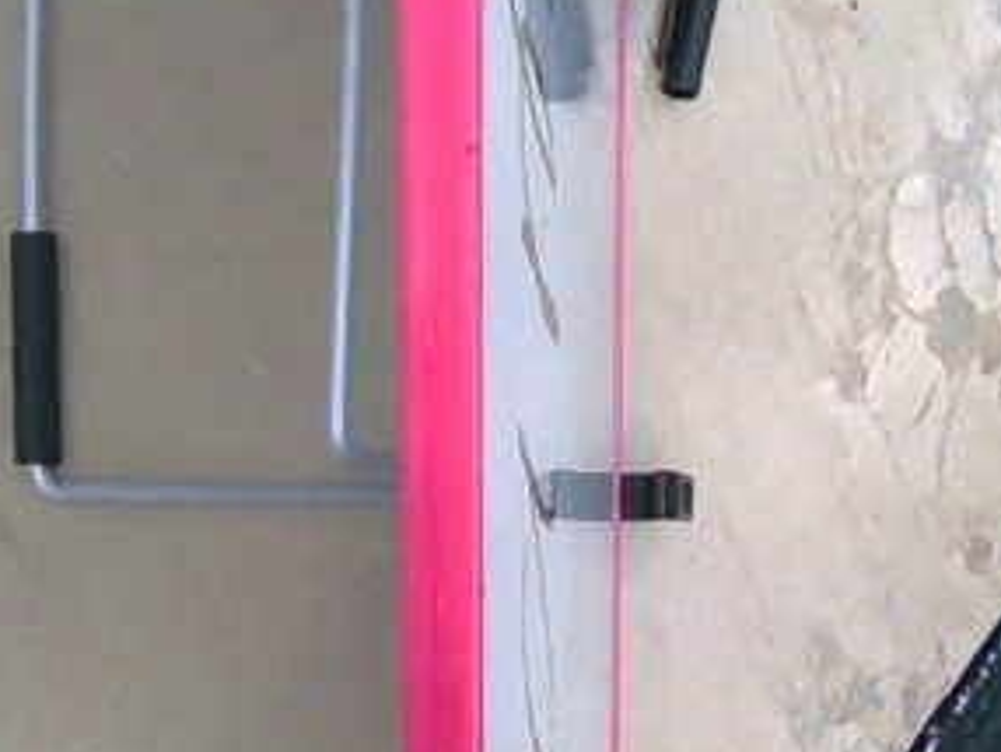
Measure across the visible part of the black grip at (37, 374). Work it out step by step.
Actual size: about 5.2 cm
Endpoints: (34, 232), (39, 463)
Apparent size = sqrt((39 - 34)^2 + (463 - 232)^2) = 231 px
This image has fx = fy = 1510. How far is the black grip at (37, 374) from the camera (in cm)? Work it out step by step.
Distance from the camera = focal length * actual size / apparent size = 1510 * 5.2 / 231 = 34.0 cm
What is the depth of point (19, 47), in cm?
33.6
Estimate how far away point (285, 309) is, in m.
0.373
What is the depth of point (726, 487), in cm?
45.1
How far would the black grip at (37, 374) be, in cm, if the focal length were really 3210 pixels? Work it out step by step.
Distance from the camera = focal length * actual size / apparent size = 3210 * 5.2 / 231 = 72.3 cm
